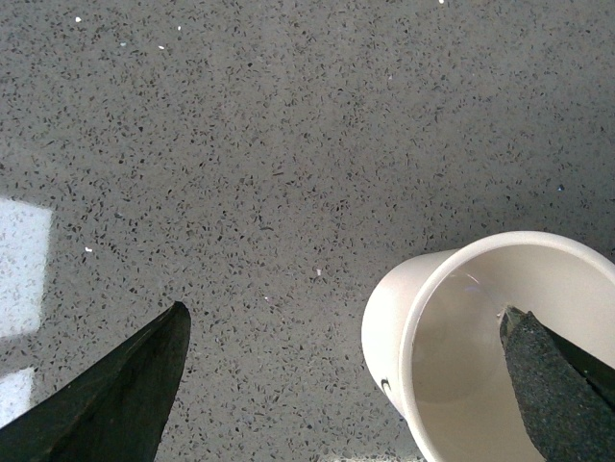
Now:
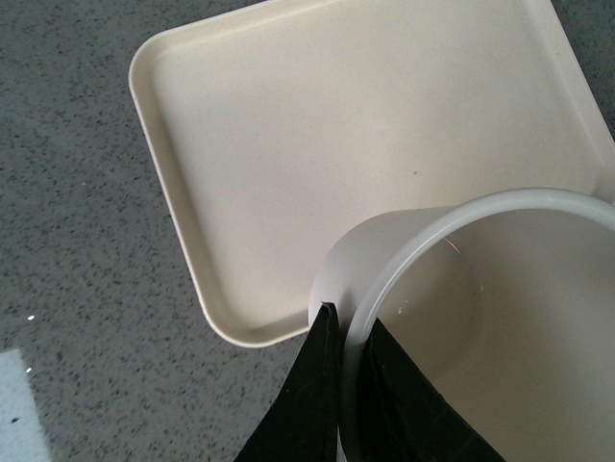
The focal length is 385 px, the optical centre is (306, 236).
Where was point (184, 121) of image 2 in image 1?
out of view
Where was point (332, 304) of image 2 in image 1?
on the gripper
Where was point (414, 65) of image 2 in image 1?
out of view
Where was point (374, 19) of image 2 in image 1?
out of view
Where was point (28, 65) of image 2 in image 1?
out of view
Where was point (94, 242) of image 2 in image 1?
out of view
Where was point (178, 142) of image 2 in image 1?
out of view
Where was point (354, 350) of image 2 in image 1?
on the gripper
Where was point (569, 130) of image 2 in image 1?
out of view
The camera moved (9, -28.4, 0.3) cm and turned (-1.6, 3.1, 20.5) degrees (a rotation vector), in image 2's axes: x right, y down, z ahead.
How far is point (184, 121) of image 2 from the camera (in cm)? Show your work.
Match in image 1: out of view, so can't triangulate
Depth by eye ≈ 25.7 cm
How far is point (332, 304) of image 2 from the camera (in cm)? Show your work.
Match in image 1: it moves with the camera, so can't triangulate
Depth by eye ≈ 9.7 cm
